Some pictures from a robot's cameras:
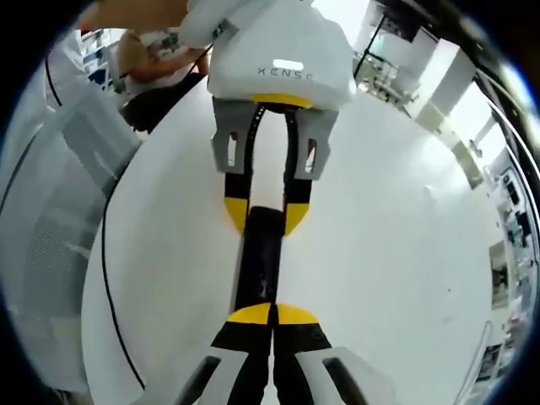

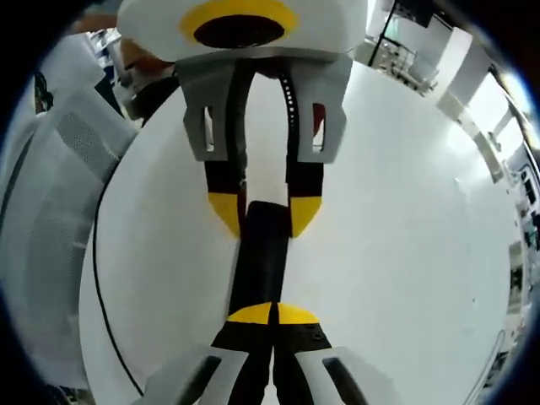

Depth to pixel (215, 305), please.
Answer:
13.2 centimetres.
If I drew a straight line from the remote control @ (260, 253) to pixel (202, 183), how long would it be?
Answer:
9.5 centimetres.
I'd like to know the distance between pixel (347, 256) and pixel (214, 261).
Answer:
12.0 centimetres.
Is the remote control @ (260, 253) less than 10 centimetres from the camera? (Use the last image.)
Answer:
No.
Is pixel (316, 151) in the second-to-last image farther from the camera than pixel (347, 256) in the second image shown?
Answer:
No.
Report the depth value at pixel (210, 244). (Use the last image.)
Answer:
15.0 centimetres.
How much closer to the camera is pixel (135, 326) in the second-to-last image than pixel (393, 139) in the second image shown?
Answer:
9.5 centimetres.
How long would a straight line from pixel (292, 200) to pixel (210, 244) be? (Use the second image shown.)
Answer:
8.4 centimetres.
